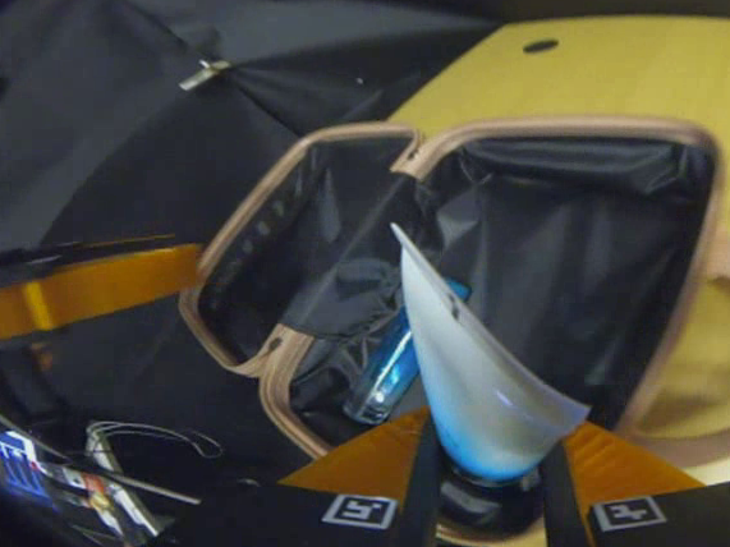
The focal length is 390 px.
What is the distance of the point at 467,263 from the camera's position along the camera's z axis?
284mm

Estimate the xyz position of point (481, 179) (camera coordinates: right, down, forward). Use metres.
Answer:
(0.094, -0.091, 0.308)

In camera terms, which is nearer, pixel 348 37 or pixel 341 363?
pixel 341 363

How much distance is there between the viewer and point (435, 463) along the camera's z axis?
10.1 centimetres

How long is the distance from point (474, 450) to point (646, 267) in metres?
0.17

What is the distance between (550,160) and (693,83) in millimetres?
210

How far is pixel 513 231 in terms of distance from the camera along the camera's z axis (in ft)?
0.88

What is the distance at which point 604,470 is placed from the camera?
7.9 centimetres

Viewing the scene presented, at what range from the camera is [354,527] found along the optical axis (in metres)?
0.07

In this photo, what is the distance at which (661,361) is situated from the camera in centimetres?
11.5

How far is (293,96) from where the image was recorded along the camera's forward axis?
0.68 m

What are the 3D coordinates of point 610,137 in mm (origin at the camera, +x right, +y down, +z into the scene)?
(152, -105, 200)

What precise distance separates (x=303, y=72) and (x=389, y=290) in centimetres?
56.8

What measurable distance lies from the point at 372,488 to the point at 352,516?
2.0 centimetres

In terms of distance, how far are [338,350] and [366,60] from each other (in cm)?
60.1

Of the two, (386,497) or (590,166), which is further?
(590,166)

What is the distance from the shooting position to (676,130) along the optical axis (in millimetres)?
156

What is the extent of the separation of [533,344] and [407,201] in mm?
156

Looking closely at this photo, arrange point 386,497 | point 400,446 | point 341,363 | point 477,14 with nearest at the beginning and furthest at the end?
point 386,497 < point 400,446 < point 341,363 < point 477,14

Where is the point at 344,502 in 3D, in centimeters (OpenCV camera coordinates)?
(-1.0, 6.0, 7.5)

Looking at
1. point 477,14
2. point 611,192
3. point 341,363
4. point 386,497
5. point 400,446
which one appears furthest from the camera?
point 477,14

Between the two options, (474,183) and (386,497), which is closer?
(386,497)

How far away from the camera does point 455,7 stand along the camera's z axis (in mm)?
493
